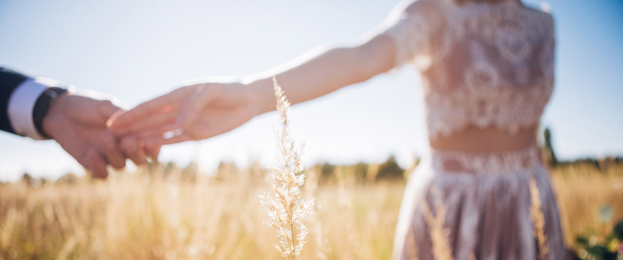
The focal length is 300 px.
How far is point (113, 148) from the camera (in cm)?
33.2
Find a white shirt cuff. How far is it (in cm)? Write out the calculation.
Location: (27, 105)
Edge pixels: (18, 134), (37, 76)
Size in the image = sqrt((37 - 18)^2 + (134 - 76)^2) = 61 px
True size: about 7.5 cm
Distance = focal length * true size / size in the image = 300 * 7.5 / 61 = 36.9 cm
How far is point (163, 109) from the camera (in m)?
0.323
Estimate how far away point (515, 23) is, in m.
0.481
